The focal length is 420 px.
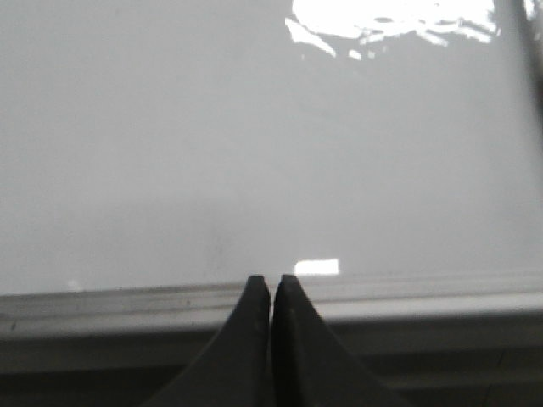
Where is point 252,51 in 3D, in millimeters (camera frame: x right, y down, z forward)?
(-10, -69, 213)

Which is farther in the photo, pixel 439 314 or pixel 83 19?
pixel 83 19

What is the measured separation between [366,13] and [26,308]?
0.218m

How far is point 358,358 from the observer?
0.643 ft

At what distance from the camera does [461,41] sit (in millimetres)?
212

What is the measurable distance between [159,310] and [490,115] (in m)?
0.185

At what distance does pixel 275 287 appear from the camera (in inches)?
4.04

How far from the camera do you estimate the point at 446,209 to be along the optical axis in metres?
0.201

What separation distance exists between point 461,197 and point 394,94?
5.9 cm

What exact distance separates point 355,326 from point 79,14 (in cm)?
20.6

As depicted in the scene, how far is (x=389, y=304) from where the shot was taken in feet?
0.639

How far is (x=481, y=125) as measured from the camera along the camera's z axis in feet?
0.676

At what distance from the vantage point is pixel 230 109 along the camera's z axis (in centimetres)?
20.9

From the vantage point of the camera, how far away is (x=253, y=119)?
0.208 m

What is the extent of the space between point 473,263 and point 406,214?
3.8 cm

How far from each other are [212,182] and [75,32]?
0.342 ft

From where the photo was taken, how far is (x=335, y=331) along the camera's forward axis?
19.3 centimetres

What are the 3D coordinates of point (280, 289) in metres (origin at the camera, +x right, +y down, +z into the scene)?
(0.002, 0.025, 0.102)

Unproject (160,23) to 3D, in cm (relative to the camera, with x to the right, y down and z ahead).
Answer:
(-5.7, -8.3, 21.5)
